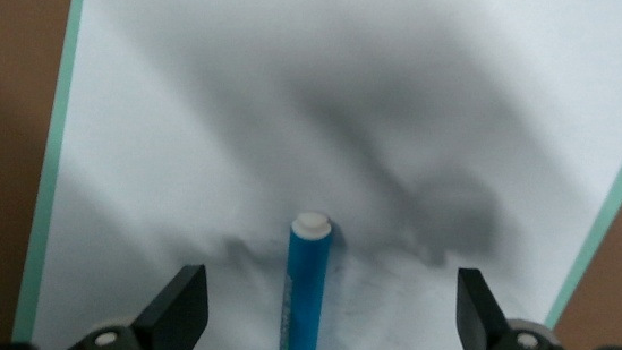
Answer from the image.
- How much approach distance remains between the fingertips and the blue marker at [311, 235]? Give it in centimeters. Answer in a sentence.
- The forward distance from the fingertips along the gripper's pointing direction to the blue marker at [311, 235] is 0.6cm.
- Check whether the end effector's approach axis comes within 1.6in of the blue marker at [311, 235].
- yes
